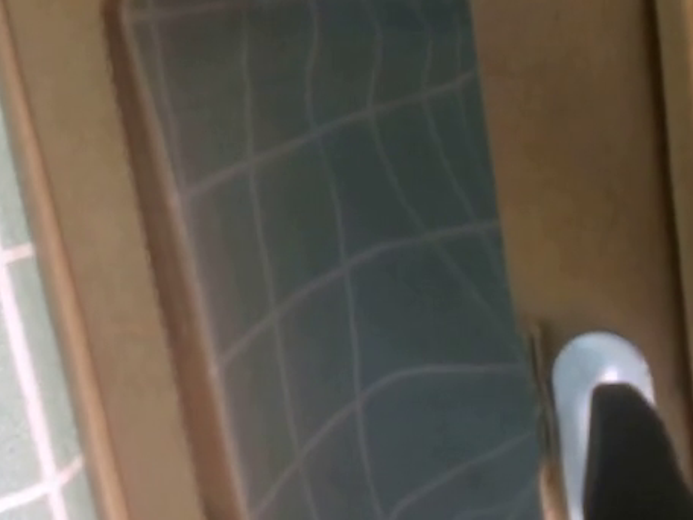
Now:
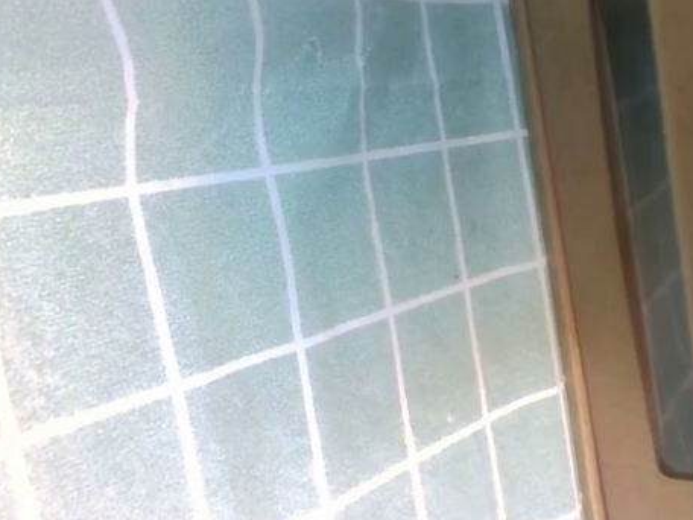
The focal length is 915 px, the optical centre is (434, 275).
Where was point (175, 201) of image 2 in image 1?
out of view
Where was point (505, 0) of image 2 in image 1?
out of view
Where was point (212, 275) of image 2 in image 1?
out of view
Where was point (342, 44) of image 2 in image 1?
out of view
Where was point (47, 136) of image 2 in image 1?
out of view
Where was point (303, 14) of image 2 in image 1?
out of view
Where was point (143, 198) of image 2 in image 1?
out of view
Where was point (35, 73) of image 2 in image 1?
out of view
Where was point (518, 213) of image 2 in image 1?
[14, 396]
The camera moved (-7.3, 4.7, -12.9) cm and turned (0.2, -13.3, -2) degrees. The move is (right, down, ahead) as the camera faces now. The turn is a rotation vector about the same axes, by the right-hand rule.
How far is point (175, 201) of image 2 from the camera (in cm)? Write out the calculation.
Same point in image 1: out of view, so can't triangulate
Estimated depth ≈ 22.7 cm
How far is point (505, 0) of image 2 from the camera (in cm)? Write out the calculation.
Same point in image 1: out of view, so can't triangulate
Estimated depth ≈ 33.7 cm
